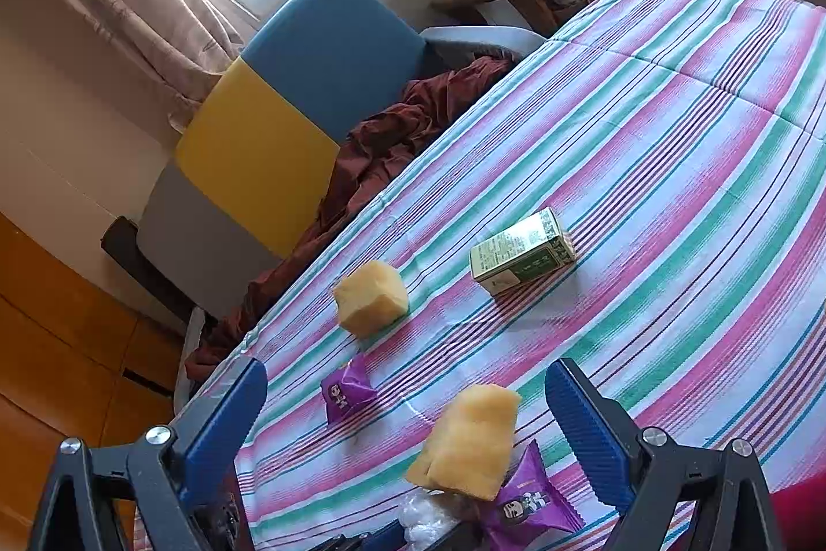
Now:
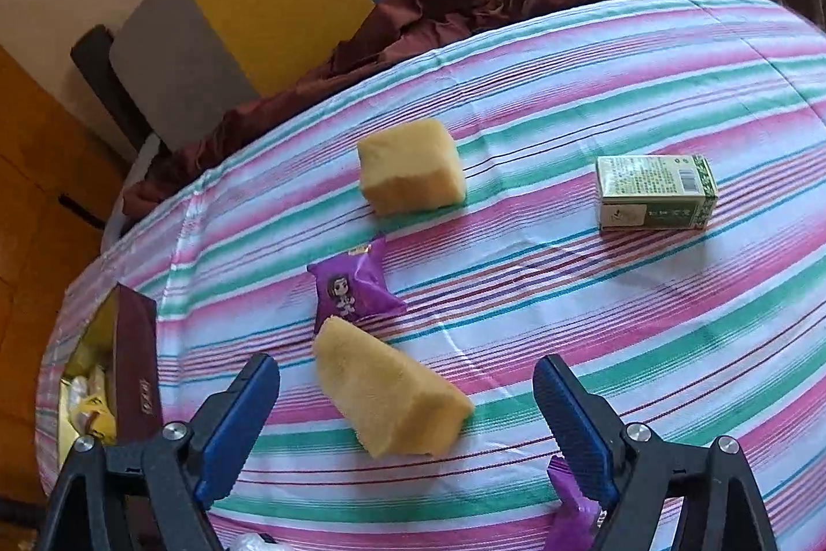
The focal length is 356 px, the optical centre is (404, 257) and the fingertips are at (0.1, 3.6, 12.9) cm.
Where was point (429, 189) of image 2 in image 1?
[381, 311]
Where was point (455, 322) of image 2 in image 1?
[412, 394]
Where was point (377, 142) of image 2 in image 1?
[343, 288]
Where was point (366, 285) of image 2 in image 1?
[350, 385]
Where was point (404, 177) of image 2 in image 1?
[361, 309]
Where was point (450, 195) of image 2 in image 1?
[396, 311]
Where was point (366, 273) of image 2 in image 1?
[350, 378]
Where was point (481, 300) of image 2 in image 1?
[426, 375]
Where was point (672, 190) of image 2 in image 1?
[521, 250]
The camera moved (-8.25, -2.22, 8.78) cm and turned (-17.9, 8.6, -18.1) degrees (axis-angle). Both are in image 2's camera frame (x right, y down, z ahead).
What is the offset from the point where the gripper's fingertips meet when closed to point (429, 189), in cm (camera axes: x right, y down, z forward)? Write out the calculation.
In image 1: (381, 311)
Lens distortion: small
Corrected for the turn = (381, 311) rotated by (17.9, -8.6, 18.1) degrees = (328, 182)
Disparity in x = 328 - 429 = -101 px
Pixels from centre = 328 - 404 = -76 px
Depth = (focal length * move right - pixels from centre * move ahead) / disparity = (356 * (-8.25) - (-76) * 8.78) / (-101) = (-2937 - (-667.28)) / (-101) = -2269.72 / (-101) = 22.5 cm
Right of the camera = (x - centre x) * depth / focal length = (429 - 404) * 22.5 / 356 = 1.6 cm
Down from the camera = (y - centre y) * depth / focal length = (189 - 257) * 22.5 / 356 = -4.3 cm
Offset = (right, down, depth) - fingertips = (1.6, -4.3, 22.5) - (0.1, 3.6, 12.9) = (1.5, -7.9, 9.6) cm
Between the fingers? no
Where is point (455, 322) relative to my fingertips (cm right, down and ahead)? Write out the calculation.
In image 1: (412, 394)
Lens distortion: small
Corrected for the turn = (412, 394) rotated by (17.9, -8.6, 18.1) degrees = (336, 267)
Disparity in x = 336 - 455 = -119 px
Pixels from centre = 336 - 404 = -68 px
Depth = (focal length * move right - pixels from centre * move ahead) / disparity = (356 * (-8.25) - (-68) * 8.78) / (-119) = (-2937 - (-597.04)) / (-119) = -2339.96 / (-119) = 19.7 cm
Right of the camera = (x - centre x) * depth / focal length = (455 - 404) * 19.7 / 356 = 2.8 cm
Down from the camera = (y - centre y) * depth / focal length = (322 - 257) * 19.7 / 356 = 3.6 cm
Offset = (right, down, depth) - fingertips = (2.8, 3.6, 19.7) - (0.1, 3.6, 12.9) = (2.7, 0.0, 6.8) cm
Between the fingers? no
